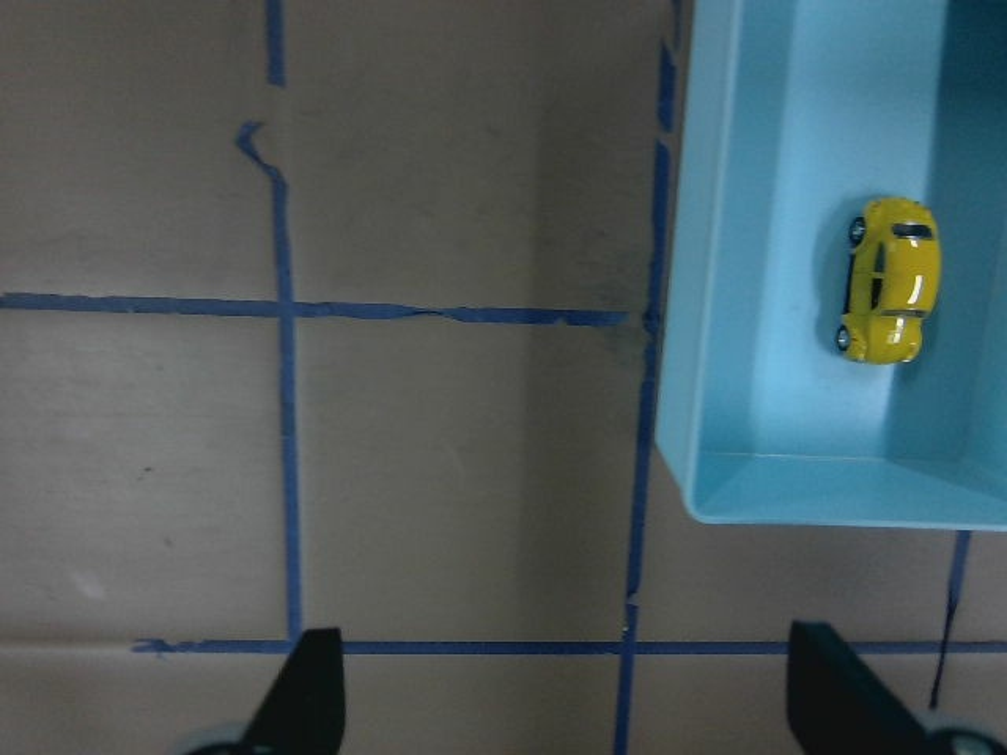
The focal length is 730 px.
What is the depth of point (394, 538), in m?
0.51
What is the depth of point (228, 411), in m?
0.48
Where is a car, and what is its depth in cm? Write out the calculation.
Location: (892, 282)
Edges: (881, 364), (901, 197)
Size in the image = √((901 - 881)² + (364 - 197)²) = 168 px
Actual size ≈ 10.6 cm
Distance from the camera = focal length · actual size / size in the image = 730 · 10.6 / 168 = 46.1 cm
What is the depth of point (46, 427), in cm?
47.5
